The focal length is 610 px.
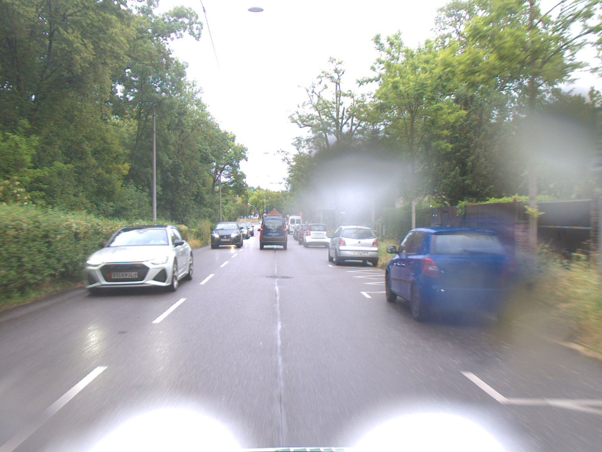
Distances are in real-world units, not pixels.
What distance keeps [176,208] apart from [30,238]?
55910 millimetres

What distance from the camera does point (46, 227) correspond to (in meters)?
12.9

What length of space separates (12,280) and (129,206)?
34.3m

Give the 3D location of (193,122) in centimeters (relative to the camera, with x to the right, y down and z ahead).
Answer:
(-1150, -1055, 6469)

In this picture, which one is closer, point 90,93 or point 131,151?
point 90,93

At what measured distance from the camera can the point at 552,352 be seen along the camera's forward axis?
762cm

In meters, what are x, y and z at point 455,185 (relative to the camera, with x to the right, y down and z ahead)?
(7.48, -1.89, 29.66)

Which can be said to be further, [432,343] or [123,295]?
[123,295]

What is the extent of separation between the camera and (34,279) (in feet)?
40.8

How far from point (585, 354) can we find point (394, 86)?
13868 millimetres

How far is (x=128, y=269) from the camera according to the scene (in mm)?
13528

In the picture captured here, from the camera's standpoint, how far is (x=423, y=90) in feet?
64.8

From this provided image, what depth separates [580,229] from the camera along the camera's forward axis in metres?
17.6

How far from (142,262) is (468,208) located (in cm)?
1654

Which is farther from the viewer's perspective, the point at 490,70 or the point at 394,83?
the point at 394,83

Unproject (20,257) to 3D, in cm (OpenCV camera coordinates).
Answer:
(-545, 59, 1170)

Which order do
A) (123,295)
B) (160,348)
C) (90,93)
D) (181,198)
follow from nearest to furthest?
1. (160,348)
2. (123,295)
3. (90,93)
4. (181,198)

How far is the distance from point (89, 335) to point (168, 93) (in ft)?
160

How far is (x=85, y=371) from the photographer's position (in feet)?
20.5

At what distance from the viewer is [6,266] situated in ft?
36.7

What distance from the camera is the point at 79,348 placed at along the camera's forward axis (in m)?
7.42

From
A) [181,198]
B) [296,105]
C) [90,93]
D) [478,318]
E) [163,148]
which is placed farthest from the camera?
[181,198]

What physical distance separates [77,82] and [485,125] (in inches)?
804
